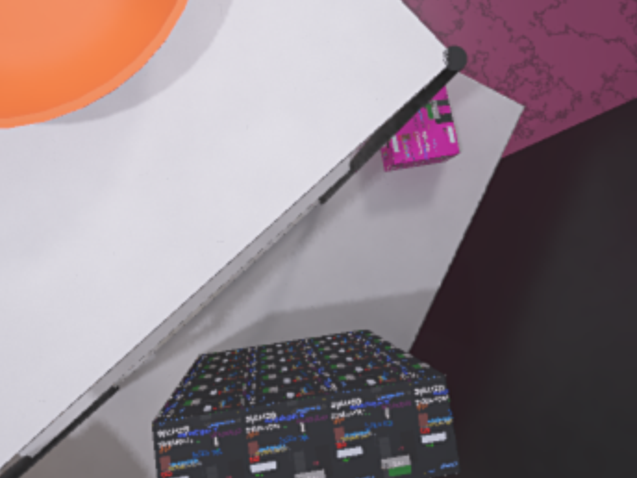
Point (391, 141) sits deeper in the scene than the box at (299, 425), by 278 mm.
Point (95, 406) sits deeper in the scene than point (50, 143), by 412 mm.
Point (289, 358) sits deeper in the scene than point (362, 113), by 388 mm.
Measured from the camera, point (413, 150) is 713 mm away.
